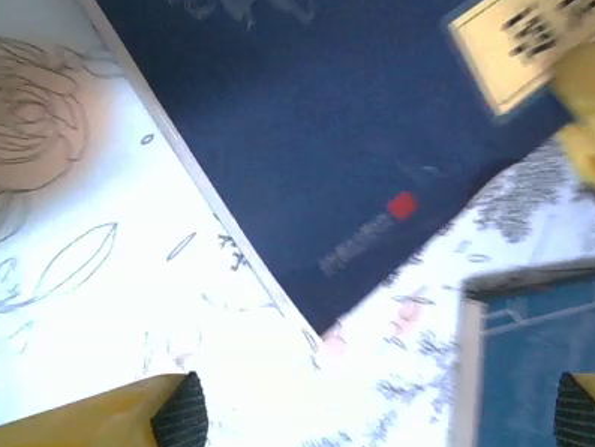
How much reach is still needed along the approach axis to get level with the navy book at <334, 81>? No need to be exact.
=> 8cm
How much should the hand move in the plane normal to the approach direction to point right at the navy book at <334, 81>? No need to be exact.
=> Left 1cm and up 3cm
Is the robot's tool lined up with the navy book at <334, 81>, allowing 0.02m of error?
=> No
